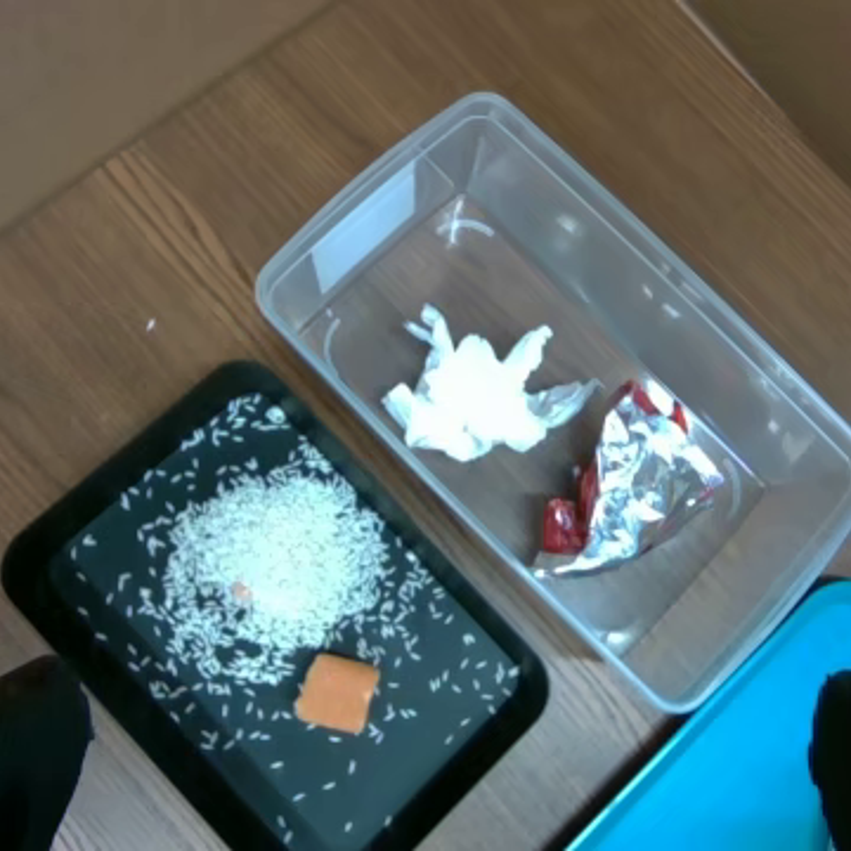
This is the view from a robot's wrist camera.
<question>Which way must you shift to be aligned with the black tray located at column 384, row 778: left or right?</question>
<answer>left</answer>
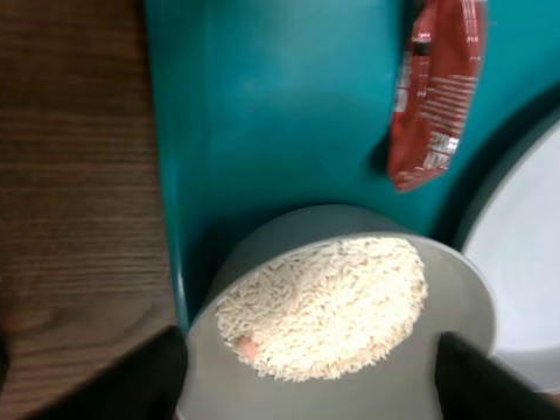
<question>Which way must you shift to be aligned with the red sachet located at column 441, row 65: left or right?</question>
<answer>right</answer>
